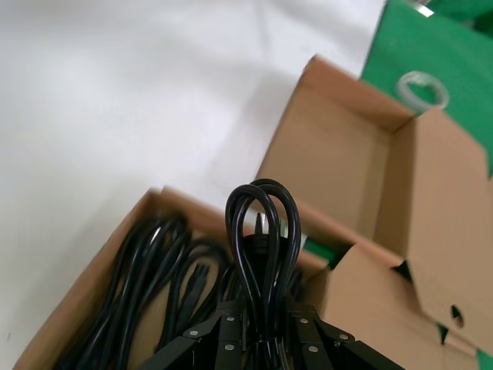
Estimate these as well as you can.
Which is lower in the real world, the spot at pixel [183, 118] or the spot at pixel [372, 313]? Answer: spot at pixel [183, 118]
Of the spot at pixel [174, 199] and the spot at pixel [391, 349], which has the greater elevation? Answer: spot at pixel [174, 199]
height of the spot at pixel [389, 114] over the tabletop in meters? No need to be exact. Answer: 0.03
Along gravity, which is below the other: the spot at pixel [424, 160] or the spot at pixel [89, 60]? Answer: spot at pixel [89, 60]
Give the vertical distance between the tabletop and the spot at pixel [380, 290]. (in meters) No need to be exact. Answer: 0.03
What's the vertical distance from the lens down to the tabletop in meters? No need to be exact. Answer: 0.32
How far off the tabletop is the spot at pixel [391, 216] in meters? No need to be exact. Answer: 0.02
